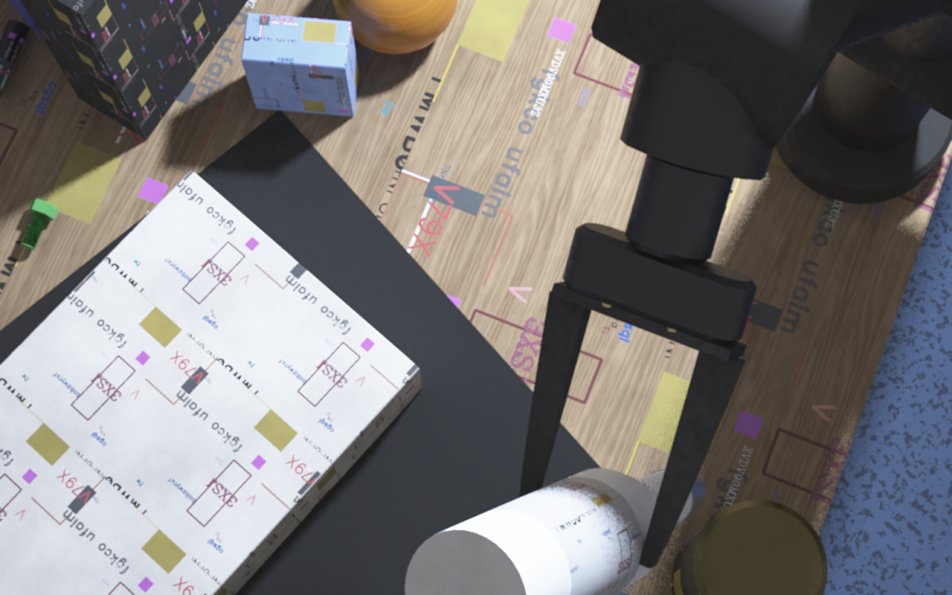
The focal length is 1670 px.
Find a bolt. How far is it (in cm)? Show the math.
Pixel: (38, 222)
Edge pixels: (27, 247), (46, 202)
Size in the image = √((46 − 27)² + (247 − 202)²) = 49 px
True size ≈ 3.1 cm
Depth = focal length × true size ÷ size in the image = 1670 × 3.1 ÷ 49 = 105.7 cm
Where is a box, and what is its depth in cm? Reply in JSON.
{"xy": [300, 64], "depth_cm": 101.9}
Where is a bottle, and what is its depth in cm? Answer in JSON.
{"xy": [549, 541], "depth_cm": 72.1}
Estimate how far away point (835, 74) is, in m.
1.008
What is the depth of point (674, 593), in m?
1.002
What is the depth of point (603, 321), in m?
1.063
